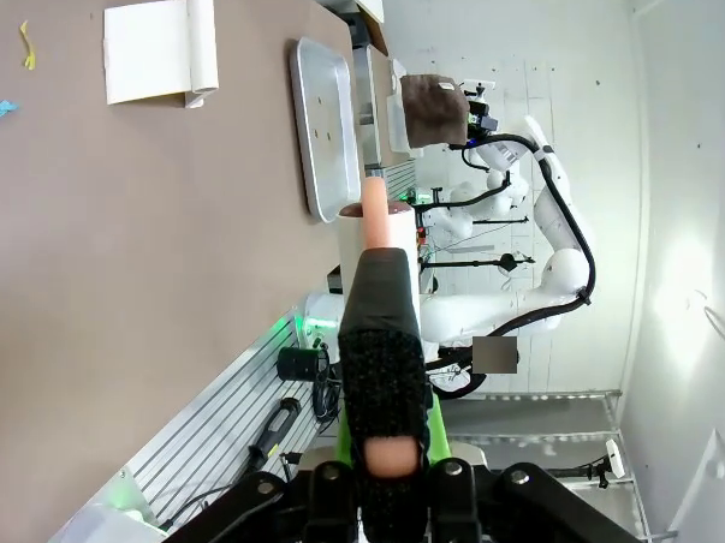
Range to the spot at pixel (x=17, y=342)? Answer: About 25.9 cm.
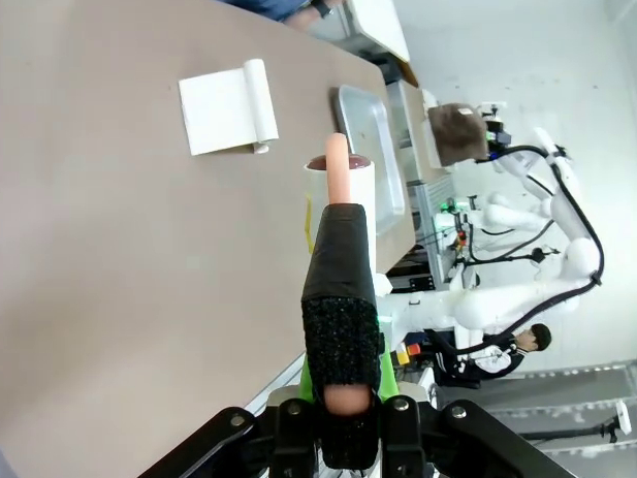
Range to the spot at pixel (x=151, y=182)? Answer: About 39.4 cm.
